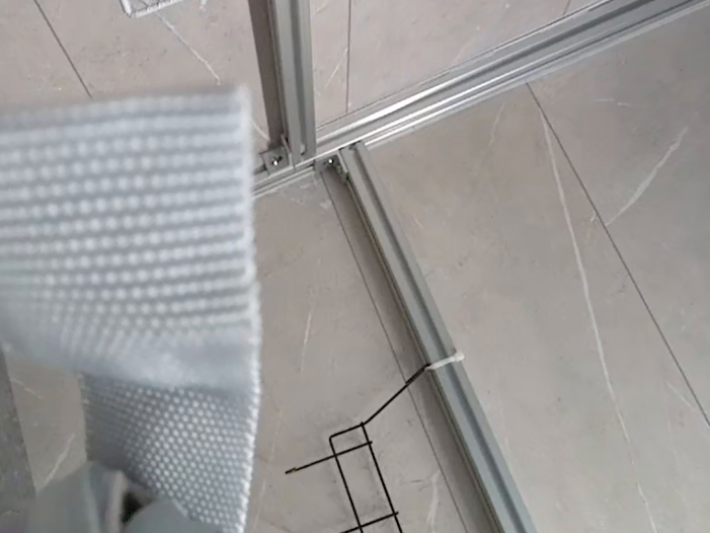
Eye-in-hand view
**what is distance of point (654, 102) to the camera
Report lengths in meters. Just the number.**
0.911

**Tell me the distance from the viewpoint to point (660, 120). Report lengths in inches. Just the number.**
35.6

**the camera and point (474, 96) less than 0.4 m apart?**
no

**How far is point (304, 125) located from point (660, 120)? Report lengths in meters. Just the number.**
0.396

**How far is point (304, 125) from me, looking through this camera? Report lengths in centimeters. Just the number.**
78.7

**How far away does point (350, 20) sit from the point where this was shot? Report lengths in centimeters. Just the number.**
71.4

